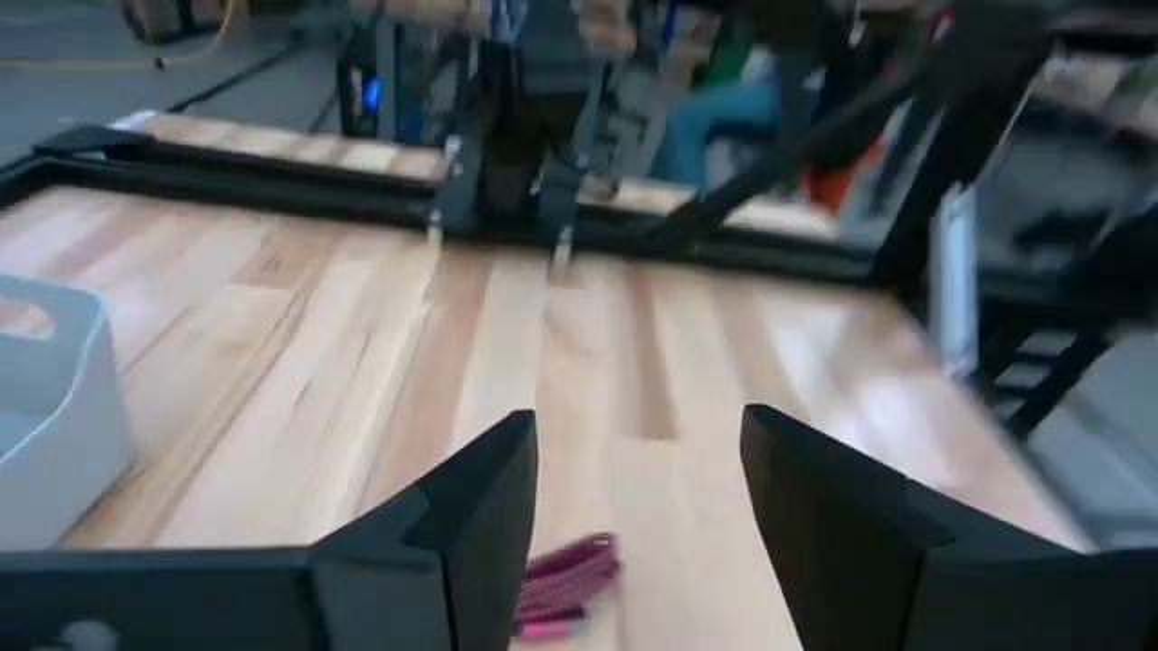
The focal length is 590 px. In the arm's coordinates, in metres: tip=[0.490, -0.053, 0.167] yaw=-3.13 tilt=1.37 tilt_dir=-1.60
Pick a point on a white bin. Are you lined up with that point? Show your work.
White bin: pixel (66, 442)
Where the gripper would land if it went straight down: below the picture
Error right in the picture: about -0.199 m
Error up in the picture: about 0.091 m
Picture right, in the arm's axes = (cos(yaw), sin(yaw)) = (cos(-3.13), sin(-3.13)) = (-1.000, -0.012)
Picture up, in the arm's axes = (-sin(yaw), cos(yaw)) = (0.012, -1.000)
Move = error right * picture right + error up * picture up = -0.199 * (-1.000, -0.012) + 0.091 * (0.012, -1.000) = (0.200, -0.089) m
Goal = tip + move = (0.490, -0.053) + (0.200, -0.089) = (0.690, -0.142) m
Distance to move = sqrt(0.200^2 + (-0.089)^2) = 0.219 m
Lined up (within 0.02 m)? 0.219 >= 0.02, so no
